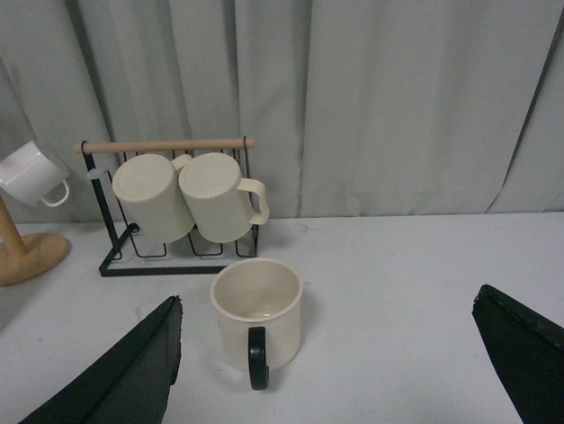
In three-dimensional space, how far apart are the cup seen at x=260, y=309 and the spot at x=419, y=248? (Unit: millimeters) 270
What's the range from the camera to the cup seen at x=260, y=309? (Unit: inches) 17
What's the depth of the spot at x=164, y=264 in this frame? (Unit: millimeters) 530
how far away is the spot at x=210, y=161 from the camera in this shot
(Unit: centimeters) 44
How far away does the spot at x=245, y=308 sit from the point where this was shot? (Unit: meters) 0.43
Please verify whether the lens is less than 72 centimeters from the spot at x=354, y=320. Yes
